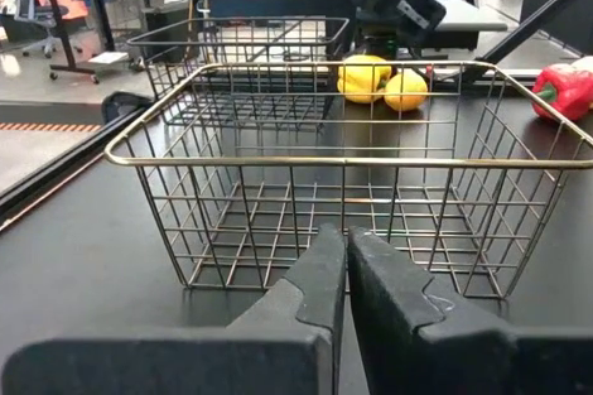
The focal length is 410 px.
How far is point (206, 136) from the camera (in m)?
0.513
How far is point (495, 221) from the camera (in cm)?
36.9
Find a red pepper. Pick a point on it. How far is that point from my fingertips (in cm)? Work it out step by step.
Where the fingertips would meet: pixel (346, 243), depth ≈ 11.0 cm
Red pepper: pixel (567, 86), depth ≈ 56.0 cm
Forward = object depth − fingertip depth = 56.0 − 11.0 = 45.0 cm
Right of the fingertips ≈ 34.6 cm
Down from the fingertips ≈ -13.7 cm
Total distance = √(forward² + right² + down²) = √(45.0² + 34.6² + (-13.7)²) = 58.4 cm
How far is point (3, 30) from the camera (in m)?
5.086
